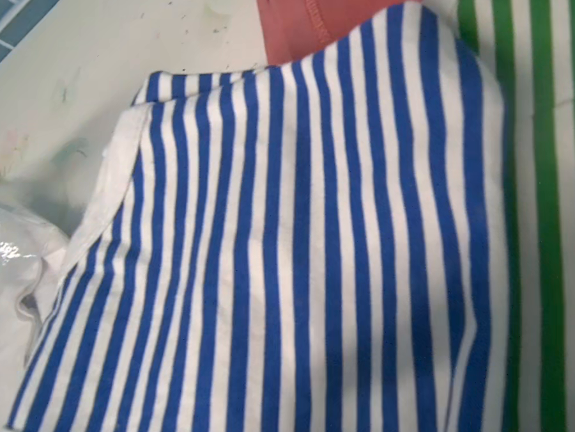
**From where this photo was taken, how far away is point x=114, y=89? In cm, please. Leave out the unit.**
38.7

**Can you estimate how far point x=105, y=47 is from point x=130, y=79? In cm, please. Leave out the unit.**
6.3

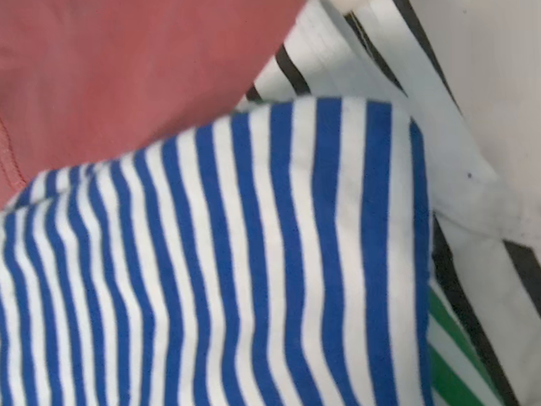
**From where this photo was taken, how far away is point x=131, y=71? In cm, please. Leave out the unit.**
26.1

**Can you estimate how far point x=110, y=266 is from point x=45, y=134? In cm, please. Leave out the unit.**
13.3

